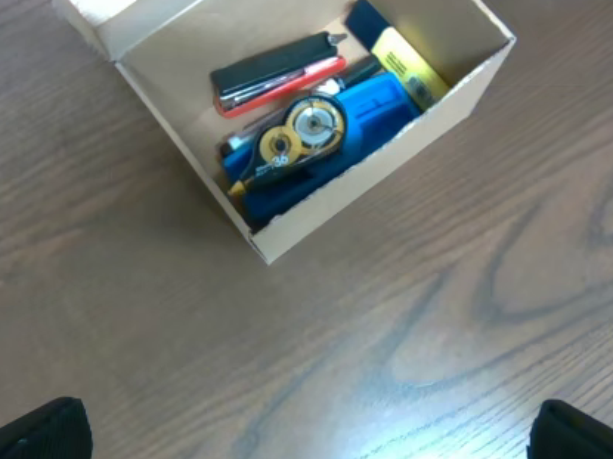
the yellow highlighter vertical displacement from fingertip boresight, wrist camera: up 7 centimeters
the cardboard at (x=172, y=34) vertical displacement from fingertip boresight, wrist camera: up 7 centimeters
required lateral move for the yellow highlighter: right
sideways offset of the cardboard from fingertips: left 8 centimeters
TCP advance needed to reach the cardboard: 25 centimeters
the yellow highlighter approach depth from fingertips: 33 centimeters
